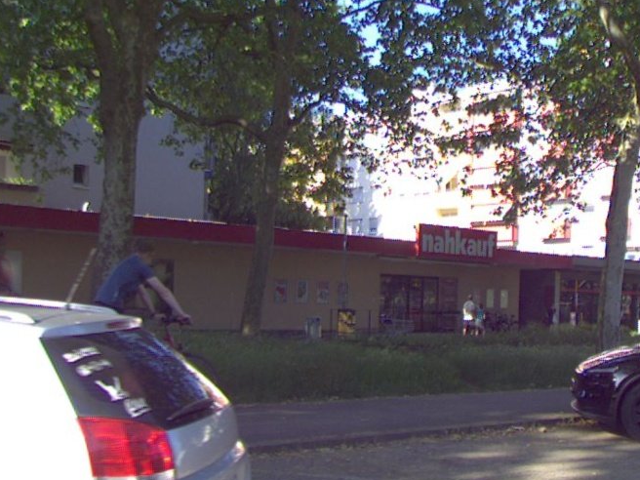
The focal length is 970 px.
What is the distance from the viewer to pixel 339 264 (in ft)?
128

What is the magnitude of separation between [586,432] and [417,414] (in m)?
1.93

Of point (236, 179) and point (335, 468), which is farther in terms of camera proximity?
point (236, 179)

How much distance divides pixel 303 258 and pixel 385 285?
1255cm

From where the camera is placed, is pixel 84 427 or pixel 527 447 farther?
pixel 527 447

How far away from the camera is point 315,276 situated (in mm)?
38274

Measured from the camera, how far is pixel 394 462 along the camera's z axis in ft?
28.1

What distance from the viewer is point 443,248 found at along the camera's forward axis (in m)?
39.9

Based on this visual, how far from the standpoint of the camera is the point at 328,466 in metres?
8.18

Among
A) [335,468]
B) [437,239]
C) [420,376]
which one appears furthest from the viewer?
[437,239]

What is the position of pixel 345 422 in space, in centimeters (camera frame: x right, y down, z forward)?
(29, 187, 1014)

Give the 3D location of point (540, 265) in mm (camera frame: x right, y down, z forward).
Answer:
(11393, 1294, 49567)

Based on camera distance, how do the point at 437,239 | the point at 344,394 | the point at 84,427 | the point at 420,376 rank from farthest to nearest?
1. the point at 437,239
2. the point at 420,376
3. the point at 344,394
4. the point at 84,427

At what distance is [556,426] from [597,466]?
2.44 metres

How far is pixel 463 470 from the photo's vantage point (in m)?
8.25

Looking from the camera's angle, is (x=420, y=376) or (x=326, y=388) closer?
(x=326, y=388)

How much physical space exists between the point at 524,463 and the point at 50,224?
22.8 meters

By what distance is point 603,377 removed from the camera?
10963 mm

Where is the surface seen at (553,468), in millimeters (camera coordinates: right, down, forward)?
(2103, 1974, 8494)

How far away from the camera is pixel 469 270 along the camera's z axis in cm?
4434

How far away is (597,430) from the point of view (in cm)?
1091

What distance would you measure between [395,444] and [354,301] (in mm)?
30134

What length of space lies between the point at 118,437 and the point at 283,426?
5920 millimetres
